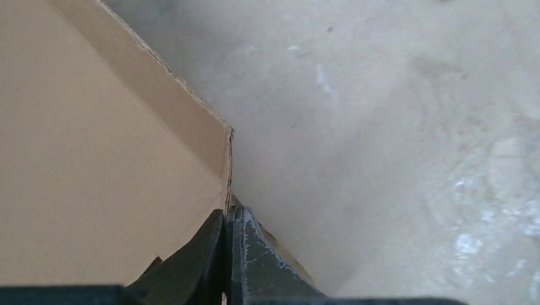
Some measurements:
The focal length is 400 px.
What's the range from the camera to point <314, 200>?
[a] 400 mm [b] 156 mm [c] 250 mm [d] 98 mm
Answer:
c
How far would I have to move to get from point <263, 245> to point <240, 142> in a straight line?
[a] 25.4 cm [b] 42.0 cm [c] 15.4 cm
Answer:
c
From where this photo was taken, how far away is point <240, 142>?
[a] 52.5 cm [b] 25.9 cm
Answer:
b
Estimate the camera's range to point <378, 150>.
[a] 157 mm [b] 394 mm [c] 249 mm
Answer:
c
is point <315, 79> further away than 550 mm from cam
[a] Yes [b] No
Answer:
b
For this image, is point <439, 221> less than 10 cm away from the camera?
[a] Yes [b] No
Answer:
b
